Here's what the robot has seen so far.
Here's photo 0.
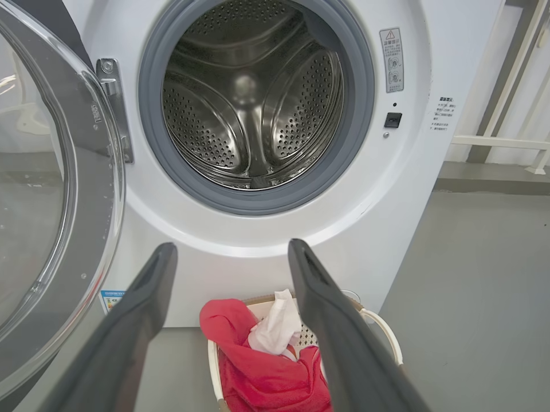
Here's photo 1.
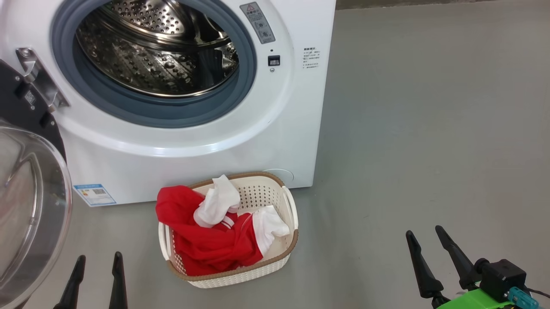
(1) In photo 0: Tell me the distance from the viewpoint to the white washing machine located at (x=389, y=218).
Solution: 0.486 m.
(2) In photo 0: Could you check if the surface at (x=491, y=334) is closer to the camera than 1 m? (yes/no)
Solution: Yes.
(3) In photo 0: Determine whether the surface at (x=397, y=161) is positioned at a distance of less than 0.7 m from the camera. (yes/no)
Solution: Yes.
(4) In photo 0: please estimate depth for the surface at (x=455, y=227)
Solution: 1.068 m.
